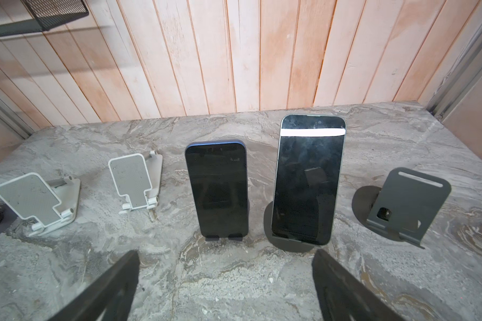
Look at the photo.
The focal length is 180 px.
Relative to the gripper, how far over to the left or right is the white stand at (40, 199)?
[A] 12.7 inches left
[B] 12.7 inches right
[A]

How far would the fingers have to move in a straight line to touch the grey round-footed phone stand at (288, 245)?
[A] 13.1 inches
[B] 20.4 inches
[C] 31.9 inches
[D] 8.4 inches
[D]

From where this photo was taken, how far away is the white stand at (40, 199)?
[A] 103.6 inches
[B] 12.5 inches
[C] 25.3 inches
[D] 51.2 inches
[B]

